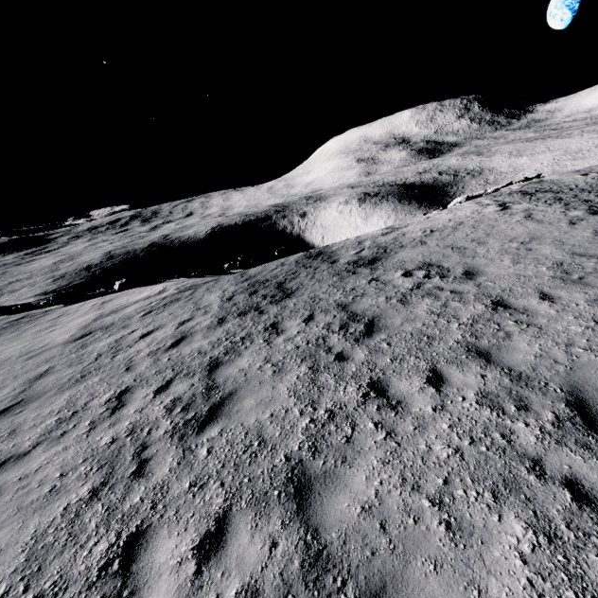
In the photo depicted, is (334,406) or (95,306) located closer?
(334,406)

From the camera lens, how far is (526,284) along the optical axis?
7.92 m

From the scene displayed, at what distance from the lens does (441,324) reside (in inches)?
275

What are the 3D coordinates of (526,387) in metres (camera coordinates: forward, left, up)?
(4.73, -3.57, -1.39)

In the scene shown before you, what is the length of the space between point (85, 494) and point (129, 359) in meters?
4.75

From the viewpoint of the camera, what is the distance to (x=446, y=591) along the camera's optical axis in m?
2.72

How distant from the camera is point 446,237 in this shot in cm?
1386

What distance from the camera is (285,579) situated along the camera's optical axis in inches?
121

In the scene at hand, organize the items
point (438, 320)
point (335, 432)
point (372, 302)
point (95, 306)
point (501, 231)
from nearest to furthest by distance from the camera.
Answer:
point (335, 432) < point (438, 320) < point (372, 302) < point (501, 231) < point (95, 306)

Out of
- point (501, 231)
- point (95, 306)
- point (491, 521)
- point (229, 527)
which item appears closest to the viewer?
point (491, 521)

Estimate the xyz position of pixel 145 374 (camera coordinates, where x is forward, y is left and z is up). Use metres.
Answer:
(7.81, 3.96, -1.94)

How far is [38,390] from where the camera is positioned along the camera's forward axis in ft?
26.8

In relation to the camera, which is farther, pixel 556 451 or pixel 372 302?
pixel 372 302

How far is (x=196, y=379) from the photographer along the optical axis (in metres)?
7.02

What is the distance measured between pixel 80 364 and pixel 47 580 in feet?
22.7

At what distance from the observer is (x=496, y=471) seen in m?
3.63

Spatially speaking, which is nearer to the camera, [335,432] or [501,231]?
[335,432]

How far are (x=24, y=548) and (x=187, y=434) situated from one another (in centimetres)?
232

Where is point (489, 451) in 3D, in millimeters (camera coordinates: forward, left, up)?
(3883, -2452, -1966)

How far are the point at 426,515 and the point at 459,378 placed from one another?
2545mm

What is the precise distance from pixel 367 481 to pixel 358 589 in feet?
3.68

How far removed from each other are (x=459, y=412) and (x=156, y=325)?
10135mm

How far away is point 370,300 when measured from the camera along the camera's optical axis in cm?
909
